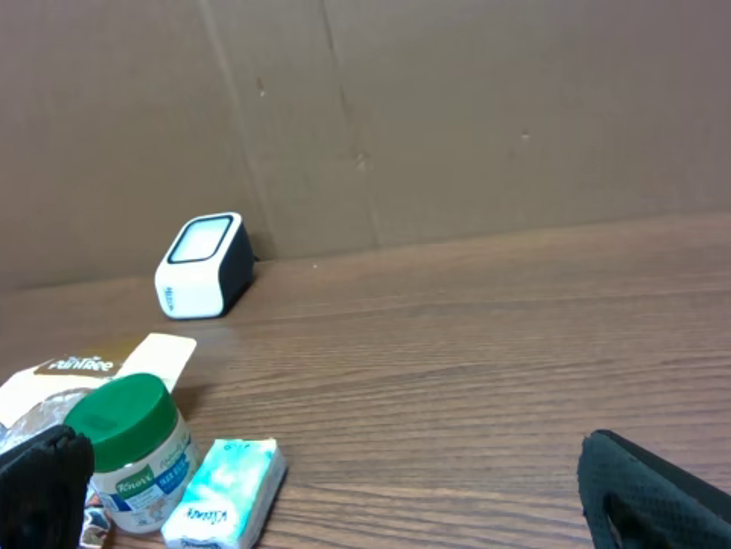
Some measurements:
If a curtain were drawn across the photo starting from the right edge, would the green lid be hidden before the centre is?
No.

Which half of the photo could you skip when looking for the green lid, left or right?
Right.

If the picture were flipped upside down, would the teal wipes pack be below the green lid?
No.

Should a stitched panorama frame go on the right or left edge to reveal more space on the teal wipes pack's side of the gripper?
Left.

